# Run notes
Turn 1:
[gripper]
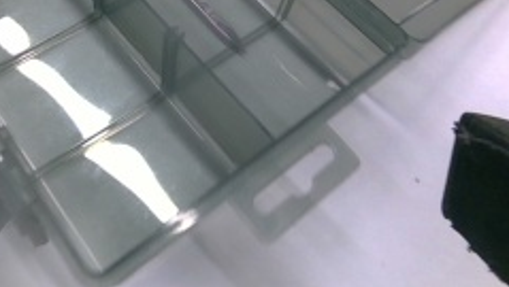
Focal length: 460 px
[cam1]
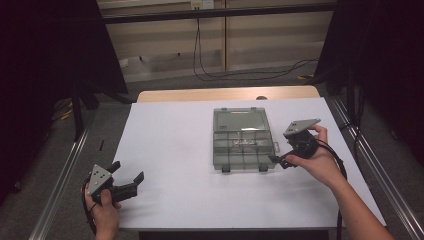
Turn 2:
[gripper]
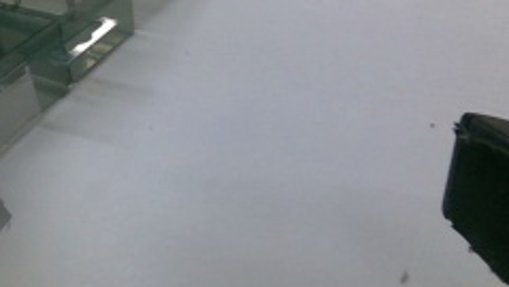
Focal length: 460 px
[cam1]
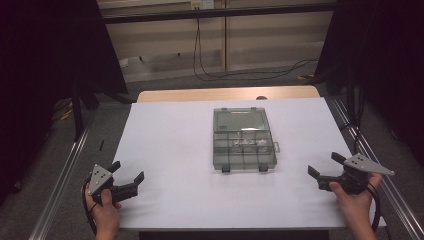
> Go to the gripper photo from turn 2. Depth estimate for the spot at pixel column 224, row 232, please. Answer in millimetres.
The depth is 171mm.
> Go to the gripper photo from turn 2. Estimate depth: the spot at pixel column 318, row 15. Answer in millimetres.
It's 288mm away.
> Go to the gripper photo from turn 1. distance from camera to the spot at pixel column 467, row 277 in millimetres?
Its depth is about 181mm.
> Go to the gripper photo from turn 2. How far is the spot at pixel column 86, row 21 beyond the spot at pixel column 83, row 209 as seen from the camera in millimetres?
Roughly 35mm.
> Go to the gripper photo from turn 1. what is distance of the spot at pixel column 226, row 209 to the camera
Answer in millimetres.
I'd estimate 171mm.
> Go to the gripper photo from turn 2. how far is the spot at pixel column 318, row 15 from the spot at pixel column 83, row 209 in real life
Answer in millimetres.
Roughly 186mm in a straight line.
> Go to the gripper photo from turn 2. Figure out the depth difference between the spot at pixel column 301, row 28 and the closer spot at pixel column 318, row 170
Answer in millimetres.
Estimated 82mm.
